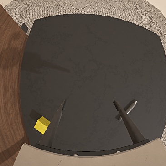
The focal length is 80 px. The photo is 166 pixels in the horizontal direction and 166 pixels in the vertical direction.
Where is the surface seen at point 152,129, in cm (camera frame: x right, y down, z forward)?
(34.5, 23.9, 23.4)

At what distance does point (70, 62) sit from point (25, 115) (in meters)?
0.256

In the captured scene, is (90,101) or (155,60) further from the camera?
(155,60)

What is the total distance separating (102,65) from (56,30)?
216 millimetres

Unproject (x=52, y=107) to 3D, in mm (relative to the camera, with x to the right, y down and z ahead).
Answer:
(-96, 76, 228)

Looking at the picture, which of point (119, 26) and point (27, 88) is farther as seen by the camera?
point (119, 26)

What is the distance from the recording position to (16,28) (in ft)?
0.784

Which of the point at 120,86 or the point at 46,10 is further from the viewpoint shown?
the point at 46,10

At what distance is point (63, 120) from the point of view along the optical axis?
0.743 ft

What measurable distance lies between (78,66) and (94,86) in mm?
77

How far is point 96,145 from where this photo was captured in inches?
8.82

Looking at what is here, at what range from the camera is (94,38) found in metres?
0.246

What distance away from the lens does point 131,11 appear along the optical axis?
1225mm

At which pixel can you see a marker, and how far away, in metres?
(128, 109), 0.224 metres

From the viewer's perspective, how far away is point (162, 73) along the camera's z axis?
252mm

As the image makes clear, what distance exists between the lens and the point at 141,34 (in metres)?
0.259

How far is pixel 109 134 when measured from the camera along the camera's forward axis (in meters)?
0.228

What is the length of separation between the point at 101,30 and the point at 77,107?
0.287m

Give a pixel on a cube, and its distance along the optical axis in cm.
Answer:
(42, 124), 18.8 cm
